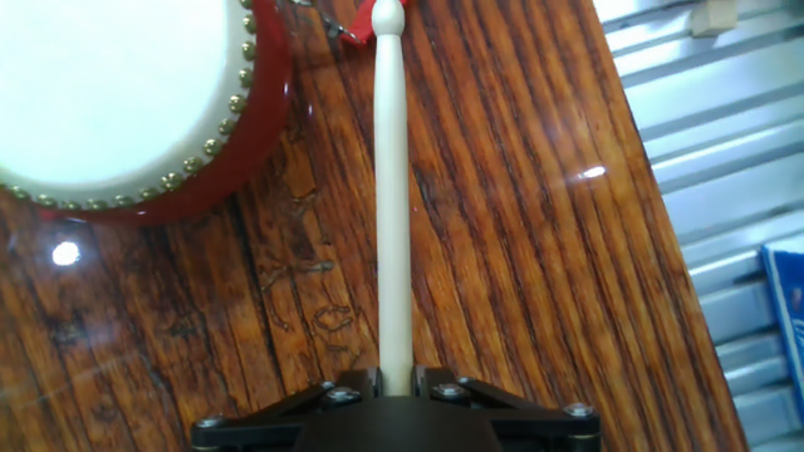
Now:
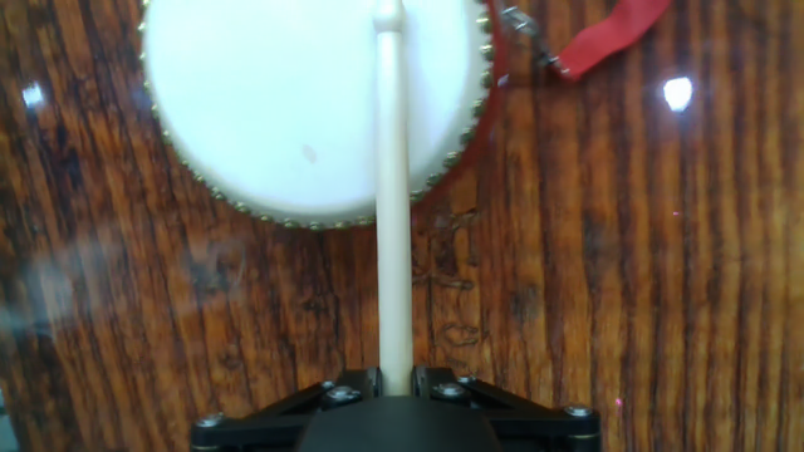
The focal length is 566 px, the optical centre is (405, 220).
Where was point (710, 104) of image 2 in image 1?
[492, 43]
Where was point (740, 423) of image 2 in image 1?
[619, 331]
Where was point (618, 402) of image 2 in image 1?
[501, 344]
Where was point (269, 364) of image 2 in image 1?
[148, 406]
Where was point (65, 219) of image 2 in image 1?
out of view
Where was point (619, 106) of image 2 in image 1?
[415, 64]
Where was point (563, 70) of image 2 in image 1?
[351, 37]
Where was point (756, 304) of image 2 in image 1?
[592, 212]
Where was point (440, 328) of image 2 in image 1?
[313, 316]
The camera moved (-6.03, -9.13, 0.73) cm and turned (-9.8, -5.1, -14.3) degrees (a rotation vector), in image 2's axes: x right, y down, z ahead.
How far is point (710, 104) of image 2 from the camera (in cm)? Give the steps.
Match in image 1: (492, 43)
Lens distortion: small
With the camera's turn undone = (492, 43) rotated by (9.8, 5.1, 14.3) degrees = (610, -38)
Shift in y = -38 - 104 = -142 px
Pixels from centre = -38 - 220 = -258 px
Depth = (focal length · move down - pixels from centre · move ahead) / shift = (566 · (-9.13) - (-258) · 0.73) / (-142) = (-5167.58 - (-188.34)) / (-142) = -4979.24 / (-142) = 35.1 cm
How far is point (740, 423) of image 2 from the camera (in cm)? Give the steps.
Match in image 1: (619, 331)
Lens distortion: small
With the camera's turn undone = (619, 331) rotated by (9.8, 5.1, 14.3) degrees = (649, 292)
Shift in y = 292 - 423 = -131 px
Pixels from centre = 292 - 220 = 72 px
Depth = (focal length · move down - pixels from centre · move ahead) / shift = (566 · (-9.13) - 72 · 0.73) / (-131) = (-5167.58 - 52.56) / (-131) = -5220.14 / (-131) = 39.8 cm
